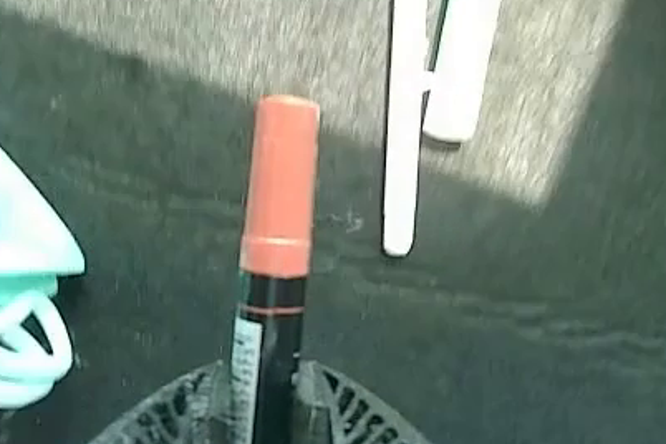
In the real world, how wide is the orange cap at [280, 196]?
1.2 centimetres
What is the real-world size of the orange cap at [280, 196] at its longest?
3.3 centimetres
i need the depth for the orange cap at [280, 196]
13.6 centimetres
